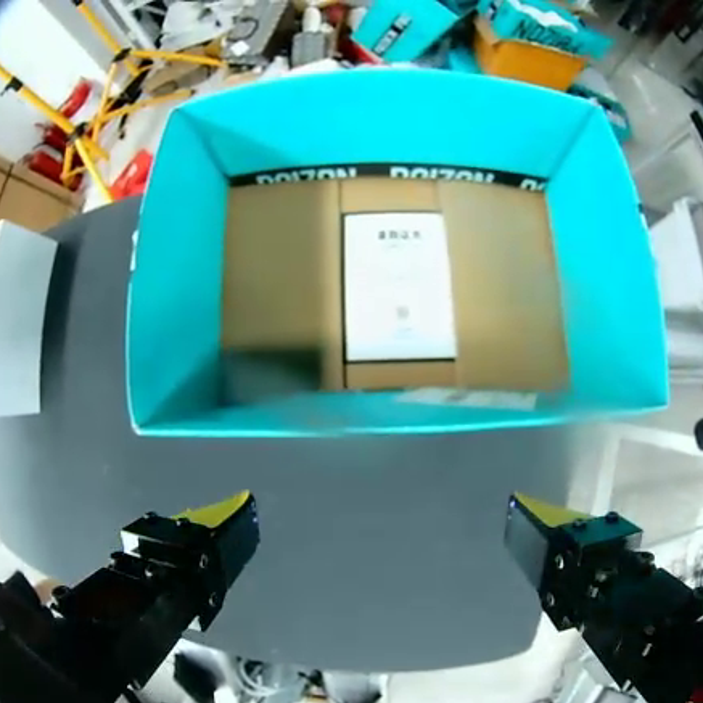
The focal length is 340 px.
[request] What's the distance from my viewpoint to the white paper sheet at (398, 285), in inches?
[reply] 13.7in
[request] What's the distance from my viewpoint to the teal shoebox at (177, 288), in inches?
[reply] 9.9in
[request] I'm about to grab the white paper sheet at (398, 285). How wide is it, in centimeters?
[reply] 11.2cm
